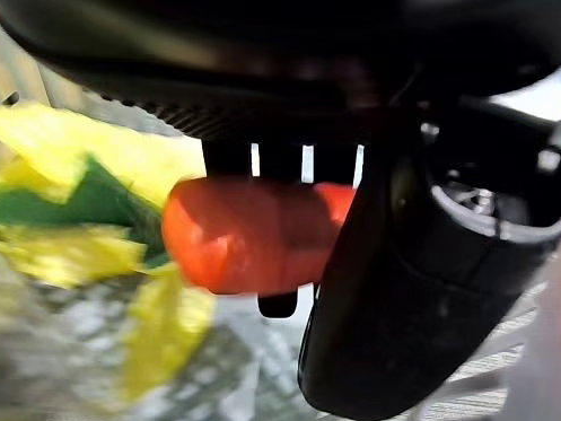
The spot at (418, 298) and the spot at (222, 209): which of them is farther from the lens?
spot at (222, 209)
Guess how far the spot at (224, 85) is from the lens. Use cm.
6
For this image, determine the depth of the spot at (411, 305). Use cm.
6
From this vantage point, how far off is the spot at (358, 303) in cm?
6
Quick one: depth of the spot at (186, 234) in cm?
11
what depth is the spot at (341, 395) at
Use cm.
8
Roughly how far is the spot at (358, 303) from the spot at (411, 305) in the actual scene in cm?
1
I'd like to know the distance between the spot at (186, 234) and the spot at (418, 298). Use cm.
7
